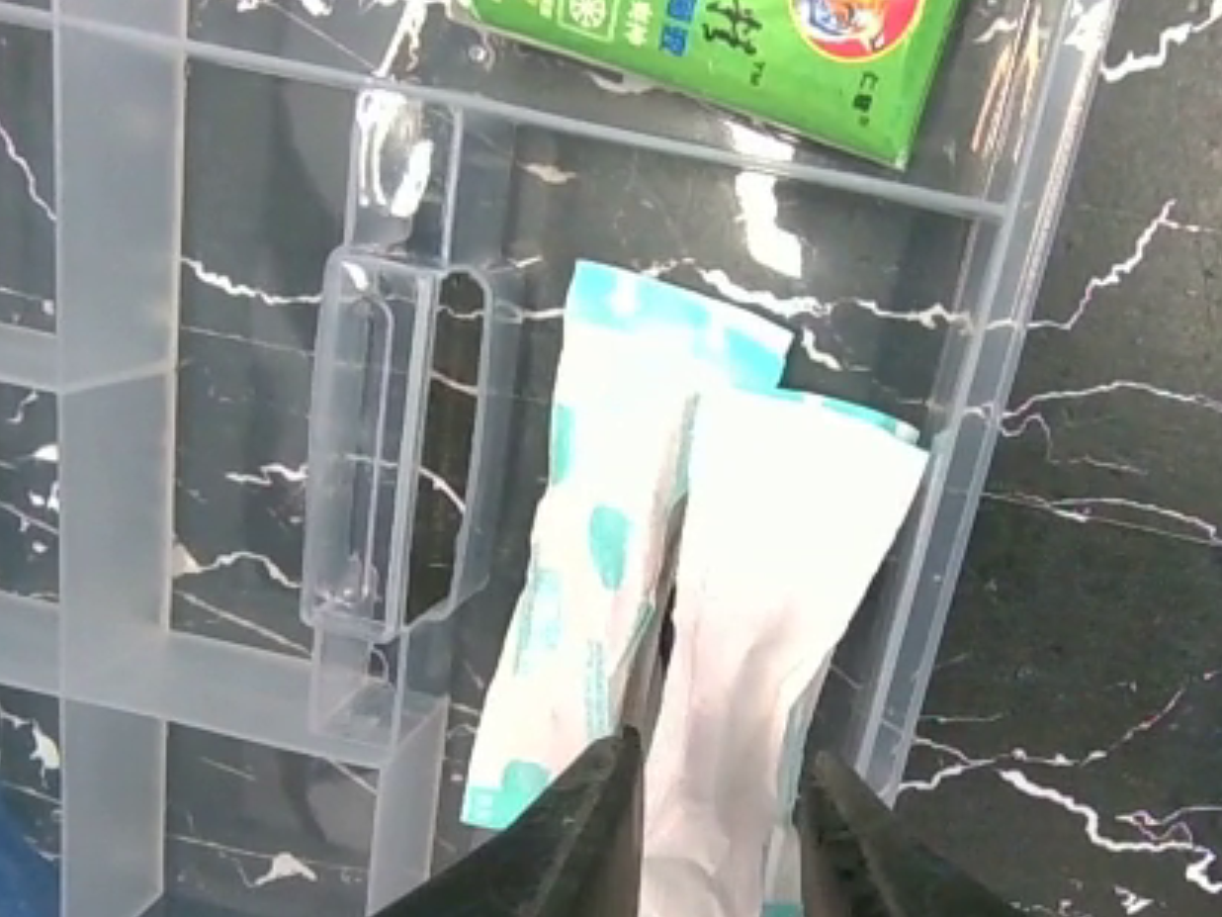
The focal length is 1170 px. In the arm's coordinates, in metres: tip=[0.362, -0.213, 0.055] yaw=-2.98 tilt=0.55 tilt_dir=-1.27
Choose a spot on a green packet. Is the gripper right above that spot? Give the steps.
Green packet: at (802, 19)
Going straight down, the gripper lands at: (730, 722)
Offset right in the image ≈ 0.008 m
Offset up in the image ≈ 0.090 m
Image right, in the arm's axes = (cos(yaw), sin(yaw)) = (cos(-2.98), sin(-2.98)) = (-0.987, -0.161)
Image up, in the arm's axes = (-sin(yaw), cos(yaw)) = (0.161, -0.987)
Move = offset right * image right + offset up * image up = 0.008 * (-0.987, -0.161) + 0.090 * (0.161, -0.987) = (0.007, -0.090) m
New position = tip + move = (0.362, -0.213) + (0.007, -0.090) = (0.369, -0.303) m
Distance to move = sqrt(0.007^2 + (-0.090)^2) = 0.090 m
Lined up (within 0.02 m)? 0.090 >= 0.02, so no
